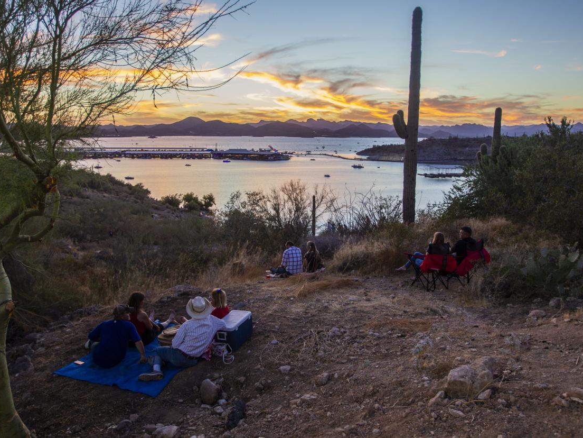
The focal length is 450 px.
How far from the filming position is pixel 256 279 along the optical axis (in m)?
9.87

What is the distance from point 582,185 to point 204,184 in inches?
1264

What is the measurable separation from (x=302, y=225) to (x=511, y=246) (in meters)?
8.83

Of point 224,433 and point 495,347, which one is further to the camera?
point 495,347

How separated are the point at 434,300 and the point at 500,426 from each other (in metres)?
4.05

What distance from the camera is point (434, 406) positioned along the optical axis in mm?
3440

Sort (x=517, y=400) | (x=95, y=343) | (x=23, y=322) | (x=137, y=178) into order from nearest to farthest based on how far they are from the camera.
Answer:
(x=517, y=400) < (x=95, y=343) < (x=23, y=322) < (x=137, y=178)

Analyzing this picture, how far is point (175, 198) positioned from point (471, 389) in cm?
3066

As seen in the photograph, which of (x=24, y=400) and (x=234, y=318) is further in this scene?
(x=234, y=318)

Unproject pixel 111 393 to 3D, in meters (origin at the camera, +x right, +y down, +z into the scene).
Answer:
(-1.84, 1.77, 4.54)

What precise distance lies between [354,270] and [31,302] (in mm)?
6015

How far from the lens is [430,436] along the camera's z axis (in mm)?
3108

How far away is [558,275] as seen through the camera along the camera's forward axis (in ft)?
21.2

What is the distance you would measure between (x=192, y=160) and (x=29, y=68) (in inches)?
2864

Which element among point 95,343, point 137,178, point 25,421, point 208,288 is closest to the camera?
point 25,421

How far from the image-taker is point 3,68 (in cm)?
318

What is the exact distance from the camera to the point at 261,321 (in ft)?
20.0

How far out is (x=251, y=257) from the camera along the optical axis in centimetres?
1232

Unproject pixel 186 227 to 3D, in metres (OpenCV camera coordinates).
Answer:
(-4.31, 0.33, 18.28)

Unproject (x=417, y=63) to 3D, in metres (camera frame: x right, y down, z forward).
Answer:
(3.47, -4.30, 12.53)

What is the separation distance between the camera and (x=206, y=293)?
7.64 m

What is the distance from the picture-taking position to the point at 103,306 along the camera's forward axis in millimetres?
7513

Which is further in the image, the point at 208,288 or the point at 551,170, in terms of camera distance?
the point at 551,170
